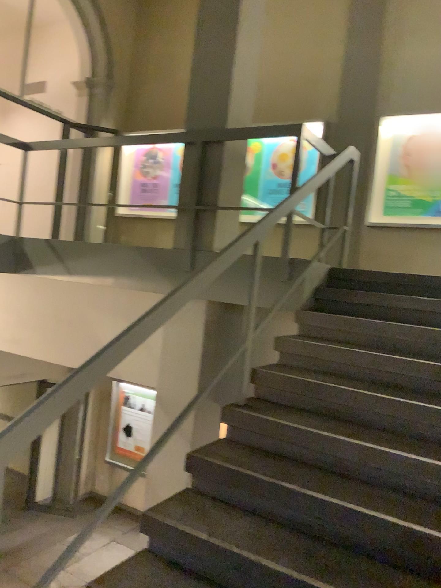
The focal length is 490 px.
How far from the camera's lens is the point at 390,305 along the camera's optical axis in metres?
3.14

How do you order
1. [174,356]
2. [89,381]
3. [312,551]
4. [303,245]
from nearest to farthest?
[89,381]
[312,551]
[303,245]
[174,356]

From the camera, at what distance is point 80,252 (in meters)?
4.34

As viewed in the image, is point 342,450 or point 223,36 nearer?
point 342,450

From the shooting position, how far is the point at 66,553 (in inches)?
62.3

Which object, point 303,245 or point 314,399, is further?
point 303,245

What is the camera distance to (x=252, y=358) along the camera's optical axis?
370cm

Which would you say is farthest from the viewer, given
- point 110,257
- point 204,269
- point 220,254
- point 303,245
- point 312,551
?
point 110,257

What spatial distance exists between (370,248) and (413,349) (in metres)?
1.27

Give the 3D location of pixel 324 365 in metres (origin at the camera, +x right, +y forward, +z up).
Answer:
(0.58, 2.74, -0.43)

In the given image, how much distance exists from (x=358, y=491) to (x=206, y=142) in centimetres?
260

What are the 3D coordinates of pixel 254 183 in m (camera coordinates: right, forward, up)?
(0.27, 3.80, 0.80)

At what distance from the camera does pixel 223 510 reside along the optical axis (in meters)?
2.02

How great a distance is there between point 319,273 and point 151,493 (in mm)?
2013

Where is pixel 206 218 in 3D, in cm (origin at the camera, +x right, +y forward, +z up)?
(-10, 374, 53)

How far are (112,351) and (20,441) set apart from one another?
390 millimetres

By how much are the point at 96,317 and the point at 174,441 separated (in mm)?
1497

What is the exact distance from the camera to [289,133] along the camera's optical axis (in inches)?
136

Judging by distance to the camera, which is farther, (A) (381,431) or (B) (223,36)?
(B) (223,36)

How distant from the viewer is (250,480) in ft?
6.64

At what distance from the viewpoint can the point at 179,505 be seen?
2.01 metres

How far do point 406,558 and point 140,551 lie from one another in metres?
0.97

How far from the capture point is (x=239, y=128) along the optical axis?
358cm
